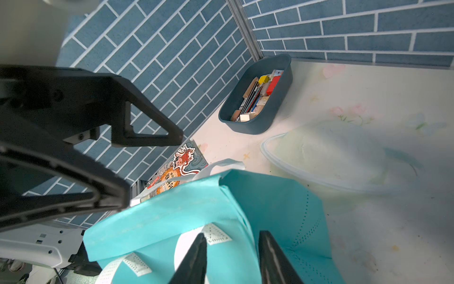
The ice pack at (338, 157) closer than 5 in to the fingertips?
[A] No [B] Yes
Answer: A
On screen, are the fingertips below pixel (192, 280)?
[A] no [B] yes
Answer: A
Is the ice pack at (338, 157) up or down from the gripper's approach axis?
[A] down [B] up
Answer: A
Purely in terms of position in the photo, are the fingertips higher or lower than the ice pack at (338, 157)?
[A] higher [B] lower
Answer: B
